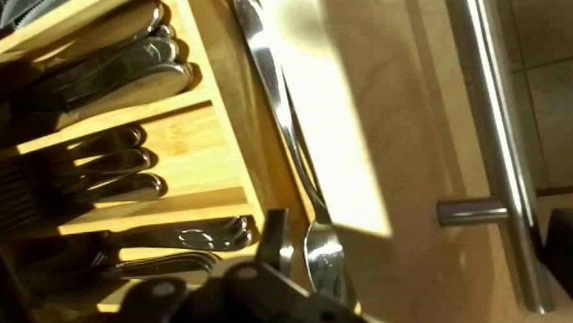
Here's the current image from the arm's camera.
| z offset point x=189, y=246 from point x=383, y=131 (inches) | 6.2 |
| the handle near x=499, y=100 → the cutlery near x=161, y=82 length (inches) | 7.2 |
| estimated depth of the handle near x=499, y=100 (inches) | 5.7 |
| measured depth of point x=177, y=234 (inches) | 11.8 |
